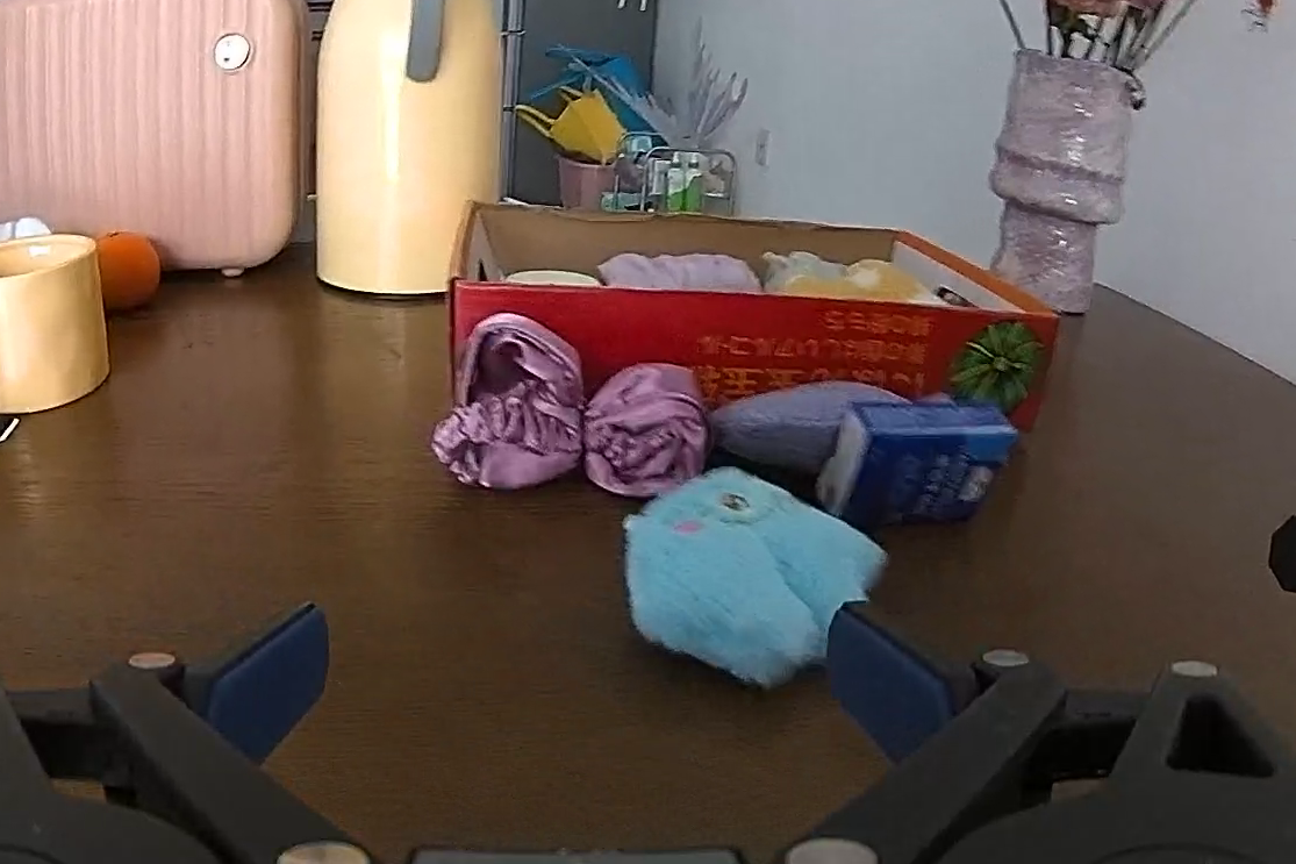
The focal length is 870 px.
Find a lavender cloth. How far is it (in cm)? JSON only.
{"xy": [648, 430], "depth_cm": 35.4}
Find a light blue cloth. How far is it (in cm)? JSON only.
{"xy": [738, 577], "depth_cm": 26.0}
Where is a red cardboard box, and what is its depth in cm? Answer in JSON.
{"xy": [990, 351], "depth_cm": 41.6}
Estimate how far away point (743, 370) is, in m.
0.409
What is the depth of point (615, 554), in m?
0.323
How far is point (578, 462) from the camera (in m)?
0.385
